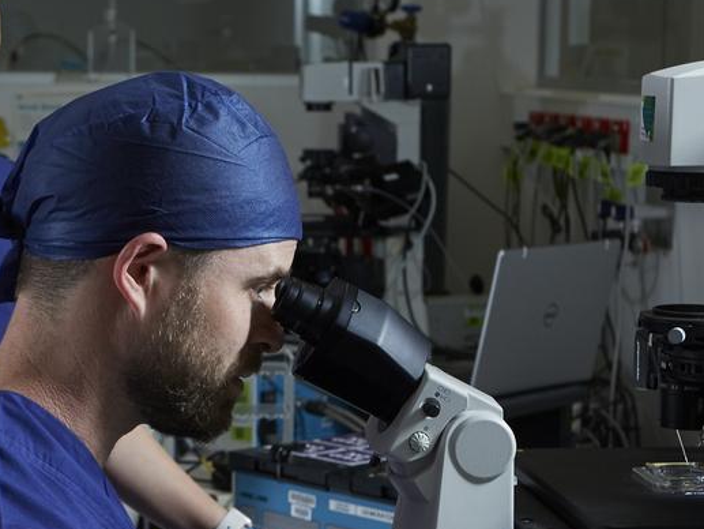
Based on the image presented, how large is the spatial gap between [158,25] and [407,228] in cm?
287

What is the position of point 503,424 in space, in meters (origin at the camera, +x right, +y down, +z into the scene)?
(0.11, 0.12, 1.25)

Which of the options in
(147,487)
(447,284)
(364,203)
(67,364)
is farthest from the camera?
(447,284)

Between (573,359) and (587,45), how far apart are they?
1611 millimetres

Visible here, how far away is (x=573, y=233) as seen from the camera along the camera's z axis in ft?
12.9

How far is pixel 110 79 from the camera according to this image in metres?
5.18

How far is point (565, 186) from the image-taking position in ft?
12.9

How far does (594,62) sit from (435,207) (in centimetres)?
86

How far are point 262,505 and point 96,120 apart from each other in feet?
3.47

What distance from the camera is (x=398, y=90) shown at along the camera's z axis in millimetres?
3730

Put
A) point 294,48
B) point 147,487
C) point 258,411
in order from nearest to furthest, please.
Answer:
point 147,487, point 258,411, point 294,48

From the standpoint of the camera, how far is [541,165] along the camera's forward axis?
4.16m

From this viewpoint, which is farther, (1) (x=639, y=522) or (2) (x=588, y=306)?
(2) (x=588, y=306)

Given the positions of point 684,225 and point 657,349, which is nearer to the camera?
point 657,349

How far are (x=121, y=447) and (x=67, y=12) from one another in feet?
14.4

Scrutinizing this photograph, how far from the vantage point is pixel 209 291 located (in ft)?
3.89

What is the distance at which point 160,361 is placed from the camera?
3.85 feet

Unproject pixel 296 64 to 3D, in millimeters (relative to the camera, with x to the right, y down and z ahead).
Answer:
(-196, -693, 5777)

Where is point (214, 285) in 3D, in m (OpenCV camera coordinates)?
(-0.10, 0.02, 1.19)

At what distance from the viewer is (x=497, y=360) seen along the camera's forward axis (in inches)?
107

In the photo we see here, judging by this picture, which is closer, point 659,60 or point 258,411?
point 258,411

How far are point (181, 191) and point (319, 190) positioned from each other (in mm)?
2398

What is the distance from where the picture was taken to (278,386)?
266 centimetres
